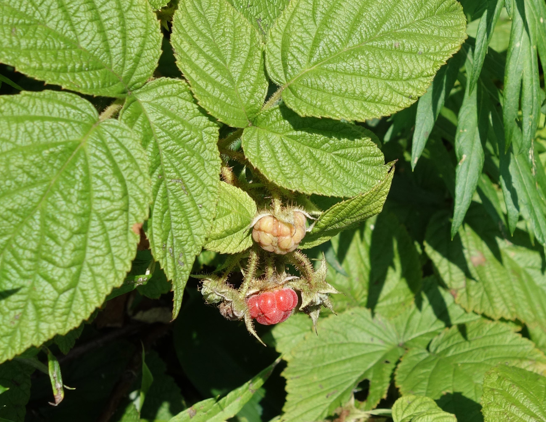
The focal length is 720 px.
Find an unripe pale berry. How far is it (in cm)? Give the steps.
Pixel: (279, 233)
Opposite edges: (252, 237), (305, 228)
Span in the image = sqrt((305 - 252)^2 + (237 - 228)^2) = 54 px
Actual span ≈ 1.4 cm
Depth = focal length * actual span / span in the image = 720 * 1.4 / 54 = 18.7 cm
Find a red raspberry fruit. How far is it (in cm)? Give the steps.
Pixel: (272, 305)
Opposite edges: (250, 312), (297, 299)
Span in the image = sqrt((297 - 250)^2 + (312 - 299)^2) = 49 px
Actual span ≈ 1.3 cm
Depth = focal length * actual span / span in the image = 720 * 1.3 / 49 = 19.1 cm
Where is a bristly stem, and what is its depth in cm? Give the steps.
Pixel: (250, 270)
Opposite edges: (243, 296), (255, 246)
Span in the image = sqrt((255 - 243)^2 + (296 - 246)^2) = 51 px
Actual span ≈ 1.4 cm
Depth = focal length * actual span / span in the image = 720 * 1.4 / 51 = 19.8 cm
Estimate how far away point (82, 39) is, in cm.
17.4
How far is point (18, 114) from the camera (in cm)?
16.3
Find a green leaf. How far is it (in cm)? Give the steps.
Pixel: (177, 173)
Opposite edges: (165, 78), (177, 314)
Span in the image = sqrt((177 - 165)^2 + (314 - 78)^2) = 236 px
Actual span ≈ 6.0 cm
Depth = focal length * actual span / span in the image = 720 * 6.0 / 236 = 18.3 cm
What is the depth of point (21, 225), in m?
0.16
